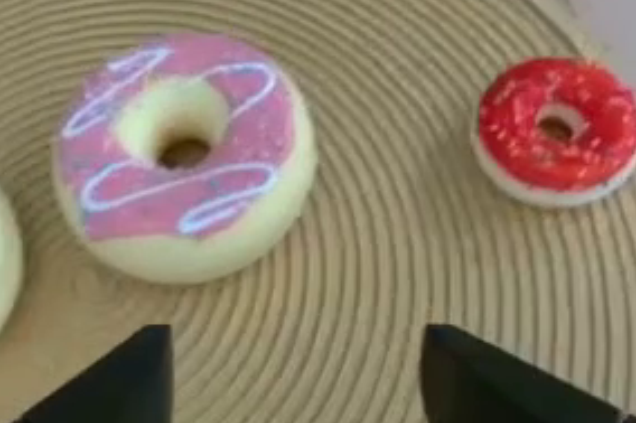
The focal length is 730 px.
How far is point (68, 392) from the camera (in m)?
0.082
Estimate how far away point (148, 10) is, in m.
0.274
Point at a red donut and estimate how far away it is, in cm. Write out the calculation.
Pixel: (556, 124)
Opposite edges: (557, 59), (557, 207)
Size in pixels = 207 - 59 = 148 px
Physical size: about 4.7 cm
Distance = focal length * physical size / size in pixels = 730 * 4.7 / 148 = 23.2 cm
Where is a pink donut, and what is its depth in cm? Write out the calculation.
Pixel: (180, 224)
Opposite edges: (54, 157), (314, 157)
Size in pixels = 314 - 54 = 260 px
Physical size: about 7.8 cm
Distance = focal length * physical size / size in pixels = 730 * 7.8 / 260 = 21.9 cm
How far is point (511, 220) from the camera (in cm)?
22.5
